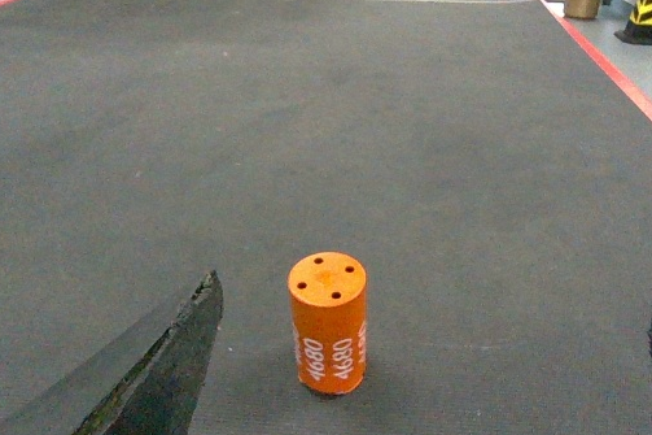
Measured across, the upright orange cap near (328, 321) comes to 0.043 meters.
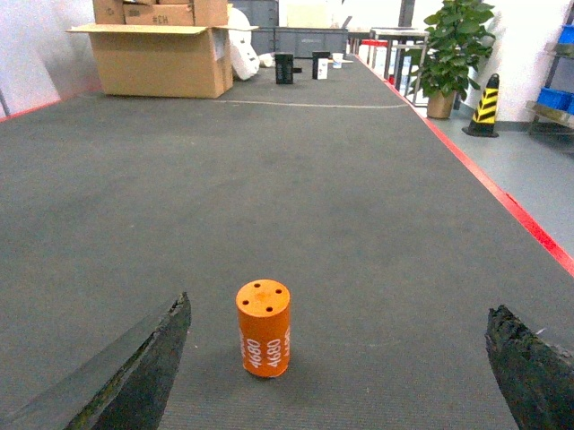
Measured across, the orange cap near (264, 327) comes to 0.043 meters.
